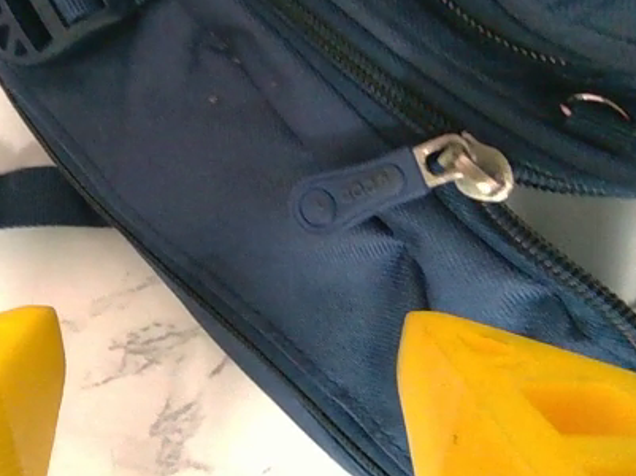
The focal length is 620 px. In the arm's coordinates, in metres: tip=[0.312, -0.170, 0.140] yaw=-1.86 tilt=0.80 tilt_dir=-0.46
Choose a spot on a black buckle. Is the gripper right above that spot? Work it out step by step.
Black buckle: pixel (38, 10)
Where the gripper would land: (170, 328)
Offset right in the image ≈ -0.043 m
Offset up in the image ≈ 0.080 m
Image right, in the arm's axes = (cos(yaw), sin(yaw)) = (cos(-1.86), sin(-1.86)) = (-0.285, -0.958)
Image up, in the arm's axes = (-sin(yaw), cos(yaw)) = (0.958, -0.285)
Move = offset right × image right + offset up × image up = -0.043 × (-0.285, -0.958) + 0.080 × (0.958, -0.285) = (0.089, 0.018) m
Goal = tip + move = (0.312, -0.170) + (0.089, 0.018) = (0.401, -0.152) m
Distance to move = √(0.089² + 0.018²) = 0.091 m
Lined up (within 0.02 m)? 0.091 ≥ 0.02, so no
